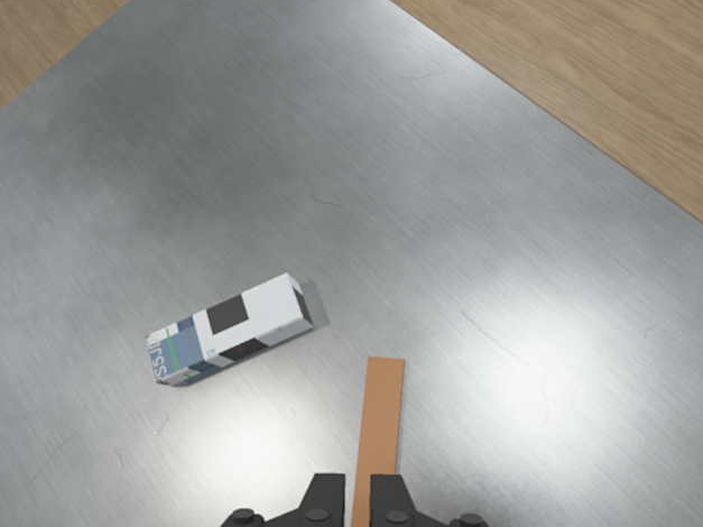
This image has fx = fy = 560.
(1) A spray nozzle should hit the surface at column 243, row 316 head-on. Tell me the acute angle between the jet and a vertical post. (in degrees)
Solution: 0
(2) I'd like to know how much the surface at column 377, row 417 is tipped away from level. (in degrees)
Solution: 0
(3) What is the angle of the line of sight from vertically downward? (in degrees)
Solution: 23
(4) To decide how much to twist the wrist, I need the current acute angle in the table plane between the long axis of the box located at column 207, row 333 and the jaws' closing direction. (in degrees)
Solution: 23
